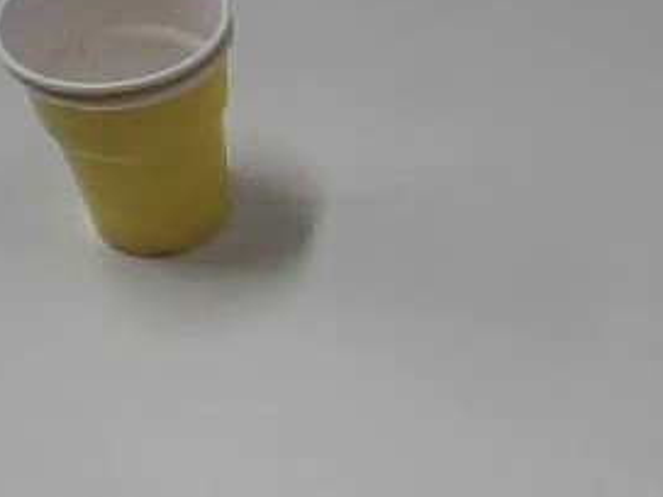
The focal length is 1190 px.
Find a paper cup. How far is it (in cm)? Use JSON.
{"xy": [115, 35], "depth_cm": 40.5}
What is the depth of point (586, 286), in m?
0.416
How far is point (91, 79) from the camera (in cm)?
40.7
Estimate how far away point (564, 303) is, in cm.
41.1
